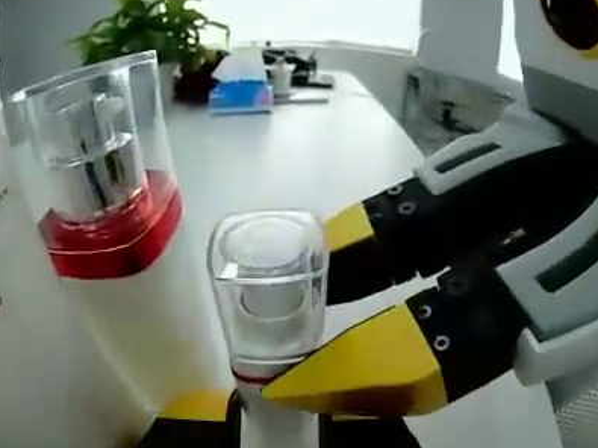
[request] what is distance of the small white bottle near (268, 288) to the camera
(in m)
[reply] Roughly 0.072 m from the viewpoint.
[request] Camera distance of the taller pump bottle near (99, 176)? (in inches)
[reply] Approximately 2.5 in.
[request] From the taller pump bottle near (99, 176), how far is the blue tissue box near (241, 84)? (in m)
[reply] Around 0.644 m, point to point.
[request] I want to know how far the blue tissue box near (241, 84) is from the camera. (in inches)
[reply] Looks like 24.9 in.
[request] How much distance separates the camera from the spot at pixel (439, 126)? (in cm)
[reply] Roughly 181.9 cm.
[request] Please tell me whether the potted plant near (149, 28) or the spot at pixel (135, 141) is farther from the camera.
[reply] the potted plant near (149, 28)
